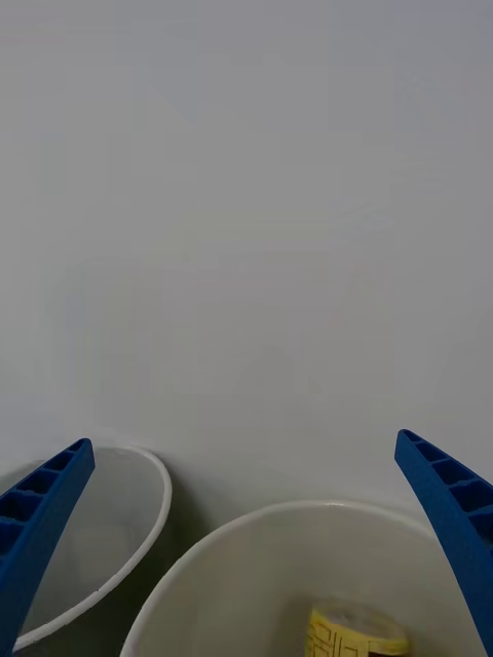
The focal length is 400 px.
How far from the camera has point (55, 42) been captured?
314 millimetres

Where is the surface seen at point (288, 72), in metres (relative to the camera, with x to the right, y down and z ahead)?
(0.026, -0.153, 0.237)

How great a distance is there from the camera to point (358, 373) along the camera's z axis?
26.7 cm

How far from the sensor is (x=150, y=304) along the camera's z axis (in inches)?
13.54

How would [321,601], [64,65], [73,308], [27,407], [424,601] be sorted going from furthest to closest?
[27,407]
[73,308]
[64,65]
[321,601]
[424,601]

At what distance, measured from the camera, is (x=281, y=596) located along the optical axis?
0.954 ft

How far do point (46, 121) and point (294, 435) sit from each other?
335 mm

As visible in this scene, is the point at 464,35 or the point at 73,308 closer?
the point at 464,35

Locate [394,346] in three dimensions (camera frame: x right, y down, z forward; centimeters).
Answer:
(9.3, 1.1, 25.0)

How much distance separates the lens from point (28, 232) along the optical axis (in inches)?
15.37

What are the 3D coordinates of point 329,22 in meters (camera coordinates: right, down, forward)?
(0.046, -0.168, 0.218)

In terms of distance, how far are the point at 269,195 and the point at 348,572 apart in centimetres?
27.1

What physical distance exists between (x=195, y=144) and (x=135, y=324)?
162mm

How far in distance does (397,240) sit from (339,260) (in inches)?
1.45

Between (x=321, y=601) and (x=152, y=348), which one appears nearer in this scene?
(x=321, y=601)

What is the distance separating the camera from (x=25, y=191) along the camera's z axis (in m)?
0.38

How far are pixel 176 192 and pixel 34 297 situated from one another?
215 mm

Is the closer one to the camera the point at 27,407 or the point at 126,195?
the point at 126,195

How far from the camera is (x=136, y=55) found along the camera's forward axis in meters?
0.28

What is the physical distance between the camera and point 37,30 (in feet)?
1.04

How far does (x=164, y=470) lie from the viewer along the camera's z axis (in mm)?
356

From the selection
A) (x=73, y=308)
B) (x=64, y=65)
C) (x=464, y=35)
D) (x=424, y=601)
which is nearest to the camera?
(x=464, y=35)

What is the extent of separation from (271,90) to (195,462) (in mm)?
303
